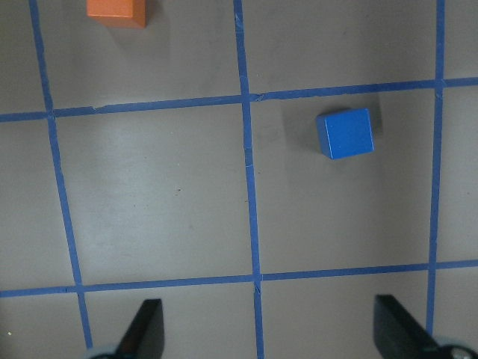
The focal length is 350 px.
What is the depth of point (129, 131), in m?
0.438
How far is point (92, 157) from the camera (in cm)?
44.5
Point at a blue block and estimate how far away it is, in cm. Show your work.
Location: (344, 131)
Opposite edges: (341, 112), (349, 155)
Size in the image = sqrt((349 - 341)**2 + (155 - 112)**2) = 44 px
Actual size ~ 5.0 cm
Depth = focal length * actual size / size in the image = 350 * 5.0 / 44 = 39.8 cm
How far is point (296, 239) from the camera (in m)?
0.465
